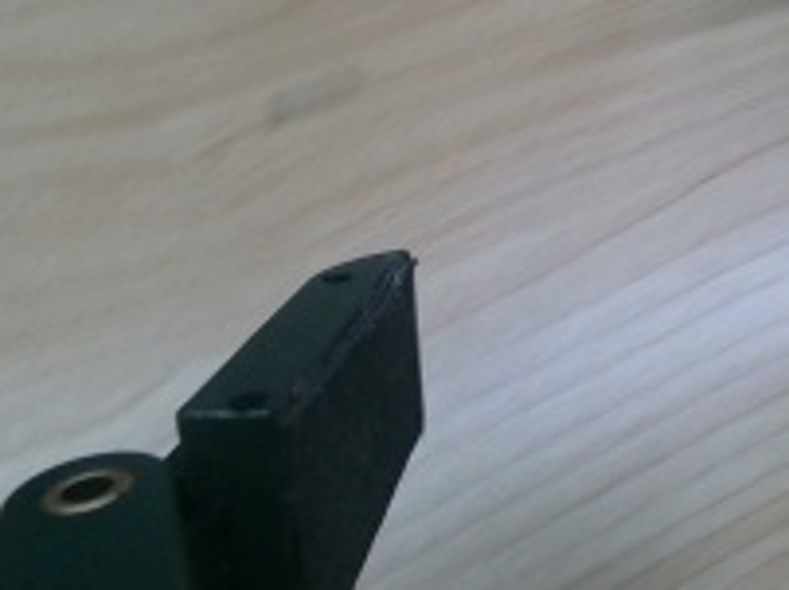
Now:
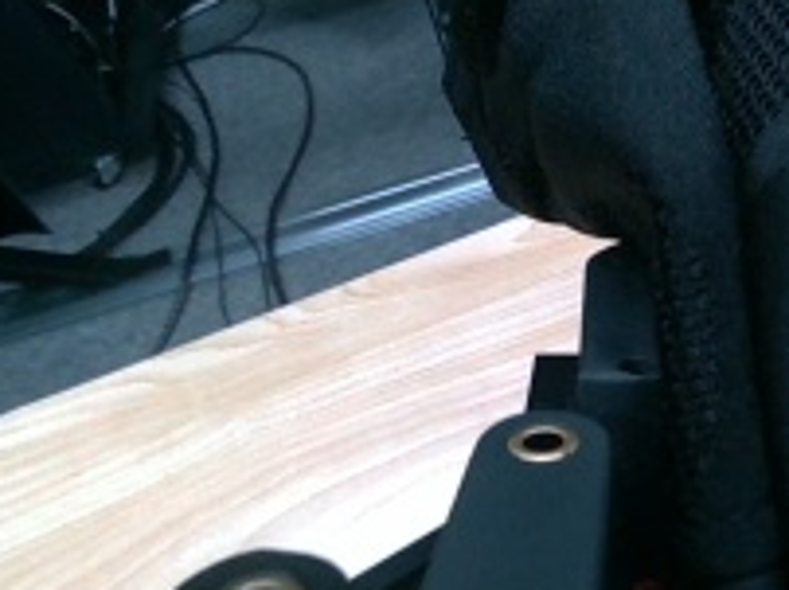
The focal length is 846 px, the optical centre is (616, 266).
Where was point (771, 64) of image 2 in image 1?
moved
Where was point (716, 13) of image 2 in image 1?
moved
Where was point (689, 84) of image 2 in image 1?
moved
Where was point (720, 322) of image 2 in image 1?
moved
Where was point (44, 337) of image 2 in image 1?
out of view
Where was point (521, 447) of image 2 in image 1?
on the gripper
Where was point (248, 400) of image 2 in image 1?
out of view
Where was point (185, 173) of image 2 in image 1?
out of view
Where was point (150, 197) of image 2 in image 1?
out of view
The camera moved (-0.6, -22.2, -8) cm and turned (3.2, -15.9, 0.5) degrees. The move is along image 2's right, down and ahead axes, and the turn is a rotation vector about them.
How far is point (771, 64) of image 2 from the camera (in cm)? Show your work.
Match in image 1: it moved, so can't triangulate
Depth: about 8.1 cm
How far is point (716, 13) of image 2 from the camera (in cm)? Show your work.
Match in image 1: it moved, so can't triangulate
Depth: about 8.6 cm
